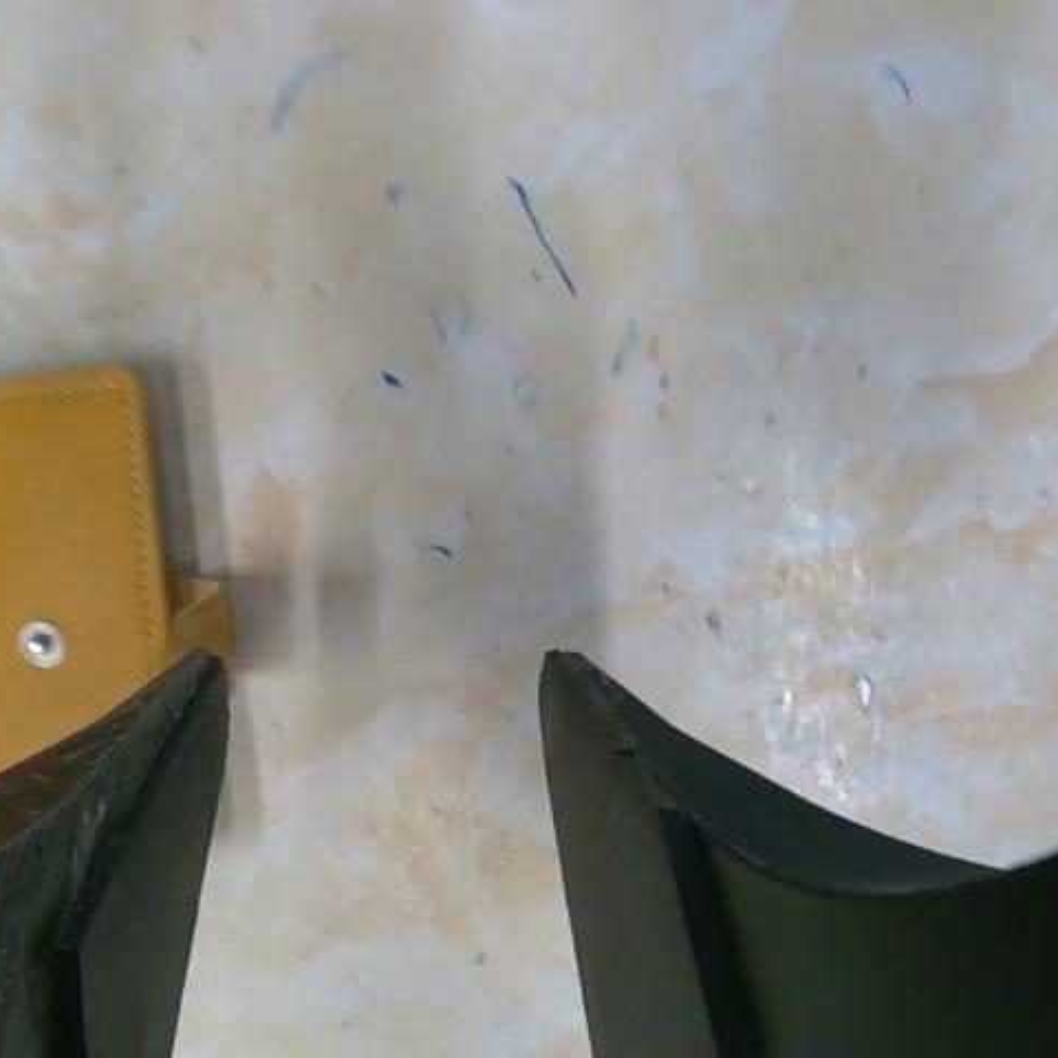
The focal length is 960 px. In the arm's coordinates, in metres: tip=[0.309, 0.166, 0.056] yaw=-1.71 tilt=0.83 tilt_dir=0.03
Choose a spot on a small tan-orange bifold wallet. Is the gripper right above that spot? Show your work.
Small tan-orange bifold wallet: pixel (25, 618)
Going straight down, the gripper lands at: (429, 628)
Offset right in the image ≈ -0.078 m
Offset up in the image ≈ 0.002 m
Image right, in the arm's axes = (cos(yaw), sin(yaw)) = (cos(-1.71), sin(-1.71)) = (-0.139, -0.990)
Image up, in the arm's axes = (-sin(yaw), cos(yaw)) = (0.990, -0.139)
Move = offset right * image right + offset up * image up = -0.078 * (-0.139, -0.990) + 0.002 * (0.990, -0.139) = (0.013, 0.077) m
Target = tip + move = (0.309, 0.166) + (0.013, 0.077) = (0.322, 0.243) m
Length of the move = sqrt(0.013^2 + 0.077^2) = 0.078 m
Lined up (within 0.02 m)? 0.078 >= 0.02, so no
